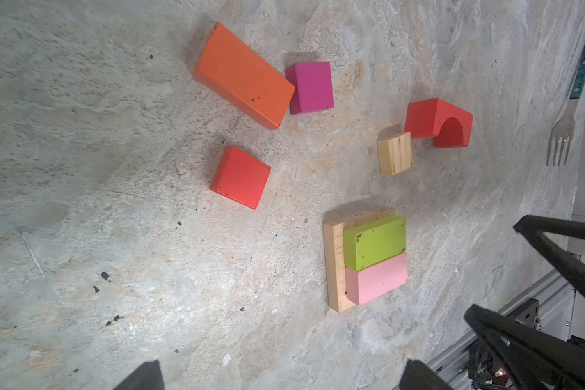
If you stood in front of the camera facing into its lens, which hand would be on the side of the small tan block seen at (396, 154): left or right?
(1) right
(2) left
=> (2) left
If the image were spun half a turn in its own plane, would the orange brick seen at (237, 74) lie to the left or right of the small tan block seen at (396, 154)?
(1) left
(2) right
=> (2) right
To make 'the orange brick seen at (237, 74) is ___ the camera than the small tan block seen at (396, 154)' false, which would you put in the blank, closer to or farther from?
(1) farther from
(2) closer to
=> (1) farther from
